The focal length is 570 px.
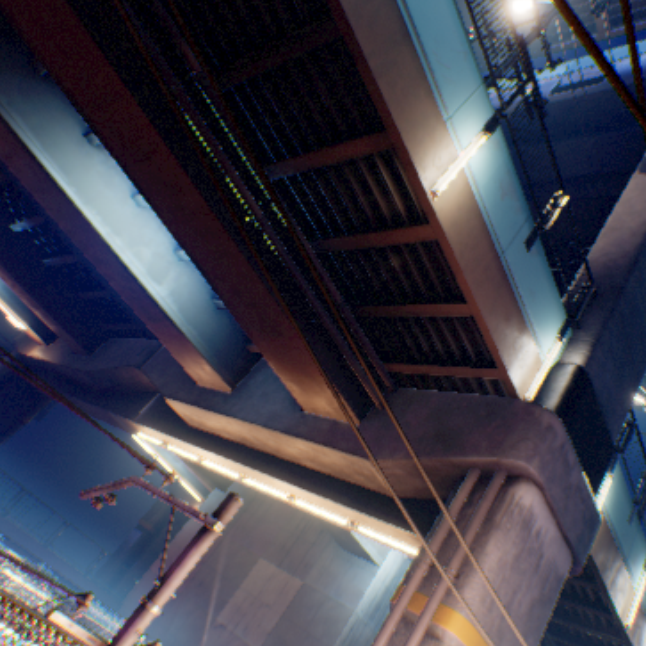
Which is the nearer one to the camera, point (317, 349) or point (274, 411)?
point (317, 349)

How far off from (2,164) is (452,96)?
1686 cm

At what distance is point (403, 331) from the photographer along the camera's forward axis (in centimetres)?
1250

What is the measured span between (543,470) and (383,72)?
763 cm

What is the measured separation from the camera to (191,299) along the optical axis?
16.3m

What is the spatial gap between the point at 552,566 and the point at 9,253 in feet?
73.2

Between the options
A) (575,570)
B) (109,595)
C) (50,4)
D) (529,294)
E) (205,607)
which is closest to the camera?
(50,4)

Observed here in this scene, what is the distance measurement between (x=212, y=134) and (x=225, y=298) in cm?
377

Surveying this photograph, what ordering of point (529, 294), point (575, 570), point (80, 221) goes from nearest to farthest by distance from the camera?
point (529, 294) → point (575, 570) → point (80, 221)

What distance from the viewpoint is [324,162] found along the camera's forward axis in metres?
9.89

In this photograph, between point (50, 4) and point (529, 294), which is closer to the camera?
point (50, 4)

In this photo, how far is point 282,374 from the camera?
1412cm

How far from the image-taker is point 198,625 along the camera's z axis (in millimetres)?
24700

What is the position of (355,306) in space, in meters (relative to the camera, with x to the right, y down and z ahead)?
(0.73, -0.34, 12.37)

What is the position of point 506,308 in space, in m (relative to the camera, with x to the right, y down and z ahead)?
(3.61, -0.27, 10.90)

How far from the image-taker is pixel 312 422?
46.6 feet

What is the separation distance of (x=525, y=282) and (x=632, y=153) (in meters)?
13.1

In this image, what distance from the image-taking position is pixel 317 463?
14.6 metres

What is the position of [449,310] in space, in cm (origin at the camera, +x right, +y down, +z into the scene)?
(246, -23, 1079)

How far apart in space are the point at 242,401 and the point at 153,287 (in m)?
4.02

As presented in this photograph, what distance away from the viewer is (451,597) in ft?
31.2

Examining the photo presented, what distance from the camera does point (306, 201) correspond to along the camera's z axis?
11.4m
